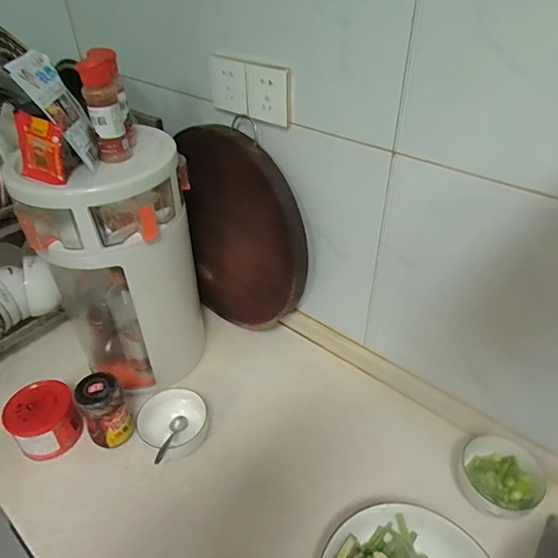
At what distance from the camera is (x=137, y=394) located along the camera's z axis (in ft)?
2.529

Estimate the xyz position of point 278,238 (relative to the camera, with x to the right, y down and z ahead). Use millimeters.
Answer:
(-1, -77, 843)

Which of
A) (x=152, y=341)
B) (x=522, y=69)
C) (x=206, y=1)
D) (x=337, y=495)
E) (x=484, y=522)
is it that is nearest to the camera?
(x=522, y=69)

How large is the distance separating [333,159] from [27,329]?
619 millimetres

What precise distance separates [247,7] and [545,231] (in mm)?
919

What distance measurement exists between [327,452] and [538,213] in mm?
470

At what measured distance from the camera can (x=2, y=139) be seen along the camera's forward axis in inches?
25.85

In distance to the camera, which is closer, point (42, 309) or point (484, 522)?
point (484, 522)

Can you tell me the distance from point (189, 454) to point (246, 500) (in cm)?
11.6

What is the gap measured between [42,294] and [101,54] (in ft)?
1.506

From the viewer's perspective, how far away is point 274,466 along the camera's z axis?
27.93 inches

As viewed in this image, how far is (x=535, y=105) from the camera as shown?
47.7 cm

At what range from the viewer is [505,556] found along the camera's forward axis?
574 millimetres

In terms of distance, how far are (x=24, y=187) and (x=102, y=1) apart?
0.486 meters

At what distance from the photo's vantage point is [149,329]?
0.743m

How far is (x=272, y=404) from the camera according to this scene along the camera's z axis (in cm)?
78.4

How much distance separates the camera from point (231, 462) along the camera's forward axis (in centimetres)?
70.6

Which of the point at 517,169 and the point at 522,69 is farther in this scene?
the point at 517,169

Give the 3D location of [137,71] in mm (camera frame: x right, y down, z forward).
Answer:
(-315, -463, 997)

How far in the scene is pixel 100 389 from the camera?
2.165ft

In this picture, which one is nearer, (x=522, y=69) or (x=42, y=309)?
(x=522, y=69)

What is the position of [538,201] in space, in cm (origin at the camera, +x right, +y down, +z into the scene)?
(30.4, -9.0, 52.4)

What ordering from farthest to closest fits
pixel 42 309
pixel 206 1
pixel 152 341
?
pixel 206 1 → pixel 42 309 → pixel 152 341
